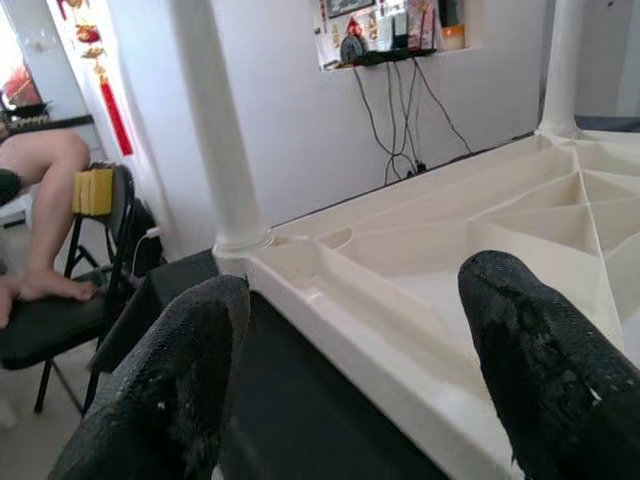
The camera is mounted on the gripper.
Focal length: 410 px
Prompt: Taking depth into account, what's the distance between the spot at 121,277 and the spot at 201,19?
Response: Approx. 90.7 cm.

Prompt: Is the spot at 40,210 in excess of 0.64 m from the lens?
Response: Yes.

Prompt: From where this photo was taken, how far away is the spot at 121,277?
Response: Approx. 107.5 cm.

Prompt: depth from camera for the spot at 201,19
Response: Approx. 32.7 cm.

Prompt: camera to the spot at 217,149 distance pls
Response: Approx. 35.4 cm.

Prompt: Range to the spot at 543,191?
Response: Approx. 35.8 cm.

